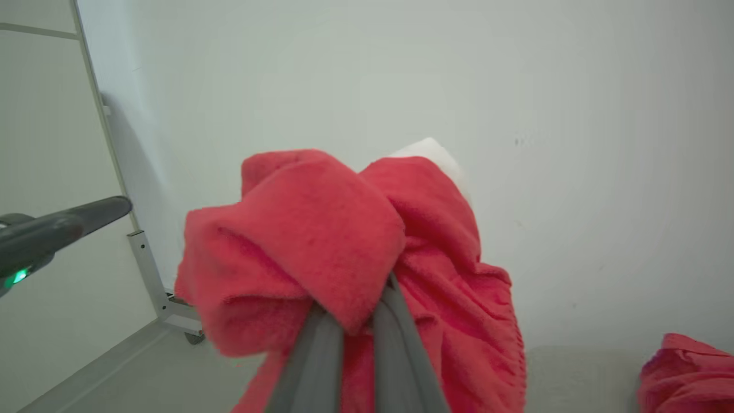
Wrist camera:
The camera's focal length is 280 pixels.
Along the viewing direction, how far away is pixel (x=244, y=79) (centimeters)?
68 centimeters or so.
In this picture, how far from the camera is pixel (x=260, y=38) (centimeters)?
Somewhere near 63 centimeters.
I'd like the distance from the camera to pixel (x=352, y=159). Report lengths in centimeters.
I'd estimate 65 centimeters.
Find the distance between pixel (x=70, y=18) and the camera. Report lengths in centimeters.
61 centimeters.
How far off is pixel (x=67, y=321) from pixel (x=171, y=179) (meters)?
approx 0.47 meters
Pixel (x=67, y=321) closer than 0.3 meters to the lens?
No.
